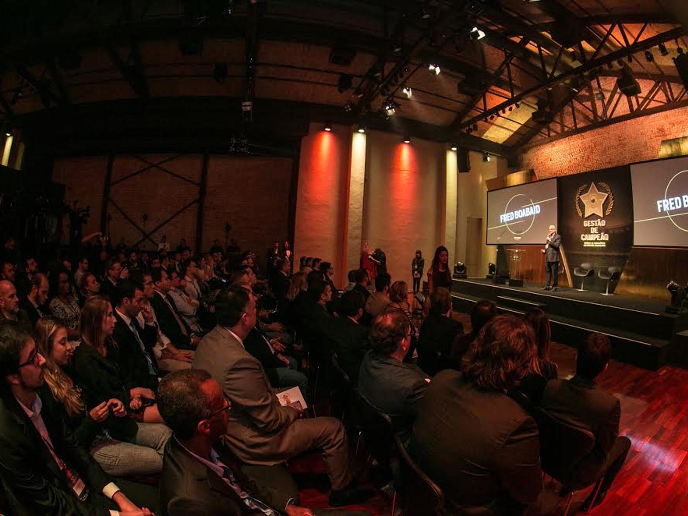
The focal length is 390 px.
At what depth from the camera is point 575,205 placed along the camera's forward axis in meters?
9.70

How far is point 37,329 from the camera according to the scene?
1.90m

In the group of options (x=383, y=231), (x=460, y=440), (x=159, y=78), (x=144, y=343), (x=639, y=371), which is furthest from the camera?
(x=383, y=231)

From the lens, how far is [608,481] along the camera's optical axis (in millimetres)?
2052

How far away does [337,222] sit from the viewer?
1073 centimetres

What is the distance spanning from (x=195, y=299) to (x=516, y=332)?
189 inches

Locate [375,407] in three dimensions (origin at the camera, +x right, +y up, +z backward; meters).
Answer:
(0.15, -0.71, -1.86)

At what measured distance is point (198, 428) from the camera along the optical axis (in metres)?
1.17

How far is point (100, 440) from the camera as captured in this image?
6.57 feet

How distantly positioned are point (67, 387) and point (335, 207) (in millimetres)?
9070

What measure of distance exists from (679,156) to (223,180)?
1101cm

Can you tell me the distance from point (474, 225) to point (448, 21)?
711 cm

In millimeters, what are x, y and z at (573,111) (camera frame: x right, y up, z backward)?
(6101, 3889, -10227)

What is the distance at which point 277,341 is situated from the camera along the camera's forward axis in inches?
163

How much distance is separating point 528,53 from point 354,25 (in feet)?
12.8

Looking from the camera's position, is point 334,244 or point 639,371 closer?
point 639,371

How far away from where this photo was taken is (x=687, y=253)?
719 centimetres

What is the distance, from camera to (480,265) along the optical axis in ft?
42.4

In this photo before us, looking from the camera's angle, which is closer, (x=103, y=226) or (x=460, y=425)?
(x=460, y=425)

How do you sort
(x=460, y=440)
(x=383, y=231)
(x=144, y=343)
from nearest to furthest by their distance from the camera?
(x=460, y=440)
(x=144, y=343)
(x=383, y=231)

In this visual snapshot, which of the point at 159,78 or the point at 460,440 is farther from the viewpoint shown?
the point at 159,78

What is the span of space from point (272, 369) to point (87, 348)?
1.24 metres

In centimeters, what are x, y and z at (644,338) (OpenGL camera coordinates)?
(419, -111, -534)
